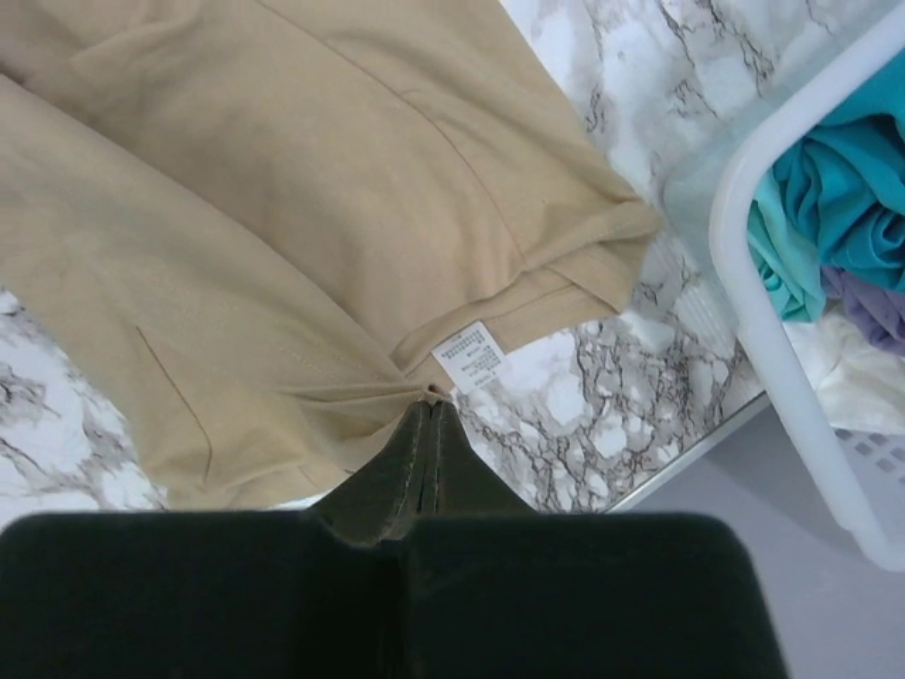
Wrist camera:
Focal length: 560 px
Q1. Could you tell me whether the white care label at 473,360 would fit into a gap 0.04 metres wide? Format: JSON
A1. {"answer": true}

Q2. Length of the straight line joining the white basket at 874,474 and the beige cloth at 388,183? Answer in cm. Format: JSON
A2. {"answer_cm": 32.3}

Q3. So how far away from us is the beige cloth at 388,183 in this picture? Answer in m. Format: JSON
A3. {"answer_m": 0.260}

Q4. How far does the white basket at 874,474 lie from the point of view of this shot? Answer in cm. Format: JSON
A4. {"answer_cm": 32.2}

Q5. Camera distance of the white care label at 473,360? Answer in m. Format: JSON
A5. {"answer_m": 0.293}

